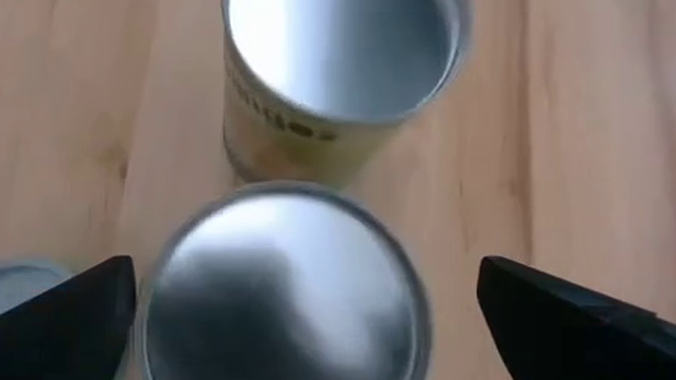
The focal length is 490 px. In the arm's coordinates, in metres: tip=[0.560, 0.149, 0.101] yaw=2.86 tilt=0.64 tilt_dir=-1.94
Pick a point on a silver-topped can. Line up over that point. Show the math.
Silver-topped can: pixel (285, 312)
Going straight down, the gripper lands at: (313, 276)
Offset right in the picture ≈ -0.006 m
Offset up in the picture ≈ -0.008 m
Picture right, in the arm's axes = (cos(yaw), sin(yaw)) = (cos(2.86), sin(2.86)) = (-0.961, 0.278)
Picture up, in the arm's axes = (-sin(yaw), cos(yaw)) = (-0.278, -0.961)
Move = offset right × picture right + offset up × picture up = -0.006 × (-0.961, 0.278) + (-0.008) × (-0.278, -0.961) = (0.008, 0.006) m
New position = tip + move = (0.560, 0.149) + (0.008, 0.006) = (0.568, 0.155) m
Length of the move = √(0.008² + 0.006²) = 0.010 m
Lined up already (within 0.02 m)? 0.010 < 0.02, so yes
